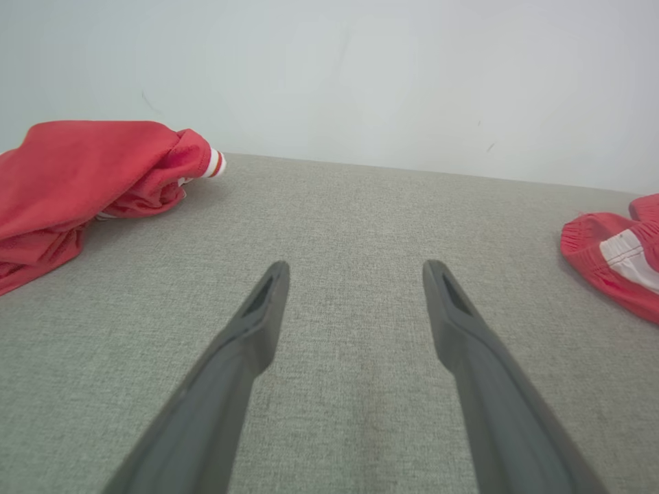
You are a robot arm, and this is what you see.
**Question:** camera to the surface at (290, 71) distance pls
[inches] Format: JSON
**Answer:** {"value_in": 21.1}

**Question:** Need depth of the surface at (638, 236) from the camera. [inches] Format: JSON
**Answer:** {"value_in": 8.4}

**Question:** Check whether the surface at (432, 26) lies at a greater depth than the surface at (21, 310). Format: JSON
**Answer:** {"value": true}

